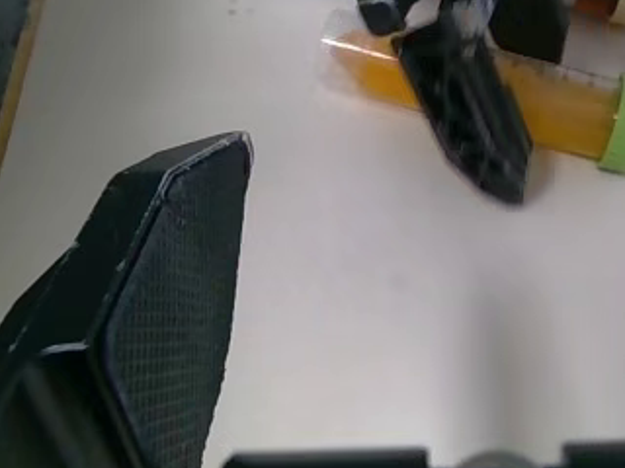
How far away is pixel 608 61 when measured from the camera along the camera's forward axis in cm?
29.6

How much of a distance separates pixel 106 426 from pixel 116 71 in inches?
9.06

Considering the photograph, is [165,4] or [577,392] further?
[165,4]

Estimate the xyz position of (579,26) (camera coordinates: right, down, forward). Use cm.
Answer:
(11.1, -8.7, 30.7)

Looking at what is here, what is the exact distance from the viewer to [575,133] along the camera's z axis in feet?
0.83

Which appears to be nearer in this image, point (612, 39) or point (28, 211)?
point (28, 211)

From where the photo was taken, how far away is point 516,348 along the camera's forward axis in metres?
0.22

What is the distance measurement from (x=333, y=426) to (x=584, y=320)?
0.08m

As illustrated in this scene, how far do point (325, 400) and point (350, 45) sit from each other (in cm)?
12.7

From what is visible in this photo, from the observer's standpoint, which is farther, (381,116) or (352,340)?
(381,116)

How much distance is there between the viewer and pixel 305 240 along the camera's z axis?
241 mm

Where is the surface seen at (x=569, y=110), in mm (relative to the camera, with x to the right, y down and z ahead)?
(87, -42, 252)

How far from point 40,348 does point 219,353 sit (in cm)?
2.6

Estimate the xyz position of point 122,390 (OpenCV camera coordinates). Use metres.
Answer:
(-0.015, 0.013, 0.068)

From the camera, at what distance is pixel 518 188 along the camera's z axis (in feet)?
0.81

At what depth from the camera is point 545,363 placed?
220 mm

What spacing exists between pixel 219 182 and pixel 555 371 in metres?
0.16

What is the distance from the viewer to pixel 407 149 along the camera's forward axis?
0.860 ft

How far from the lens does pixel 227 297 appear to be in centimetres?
9.3

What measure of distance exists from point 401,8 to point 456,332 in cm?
9.7

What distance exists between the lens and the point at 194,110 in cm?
27.0
